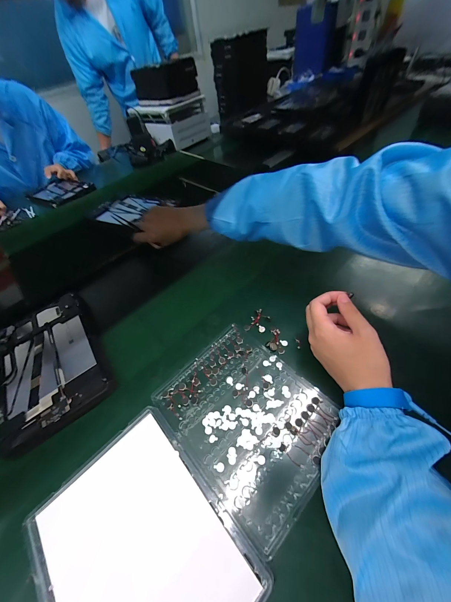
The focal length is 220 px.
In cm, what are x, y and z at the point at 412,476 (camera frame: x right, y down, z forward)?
(14.5, 13.6, 17.4)

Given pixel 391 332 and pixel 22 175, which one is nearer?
pixel 391 332

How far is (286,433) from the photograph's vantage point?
274mm

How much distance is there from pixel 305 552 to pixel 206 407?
0.17m

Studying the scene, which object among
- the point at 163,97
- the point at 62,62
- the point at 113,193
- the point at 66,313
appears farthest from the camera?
the point at 62,62

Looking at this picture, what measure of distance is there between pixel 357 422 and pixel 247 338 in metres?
0.18

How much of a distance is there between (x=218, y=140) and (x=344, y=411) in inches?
44.28

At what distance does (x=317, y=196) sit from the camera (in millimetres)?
297

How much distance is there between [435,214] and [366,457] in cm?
23.8

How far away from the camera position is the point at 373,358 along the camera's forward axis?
240 mm

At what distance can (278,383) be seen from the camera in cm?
31.4

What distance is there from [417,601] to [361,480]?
0.06 metres

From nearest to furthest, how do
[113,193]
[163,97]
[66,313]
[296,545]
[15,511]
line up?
[296,545] → [15,511] → [66,313] → [113,193] → [163,97]

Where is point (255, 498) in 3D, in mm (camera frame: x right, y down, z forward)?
(32, 213, 242)

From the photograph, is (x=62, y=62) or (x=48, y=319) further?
(x=62, y=62)

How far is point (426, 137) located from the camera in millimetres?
795

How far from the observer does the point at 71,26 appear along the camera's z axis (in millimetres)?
1094

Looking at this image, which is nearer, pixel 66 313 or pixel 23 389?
pixel 23 389

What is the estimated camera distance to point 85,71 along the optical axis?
1235mm

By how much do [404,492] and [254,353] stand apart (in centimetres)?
20.5

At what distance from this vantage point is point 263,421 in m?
0.29

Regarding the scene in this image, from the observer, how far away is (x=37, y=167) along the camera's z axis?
960 millimetres

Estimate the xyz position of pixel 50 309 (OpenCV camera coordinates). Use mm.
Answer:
(-342, 17, 440)
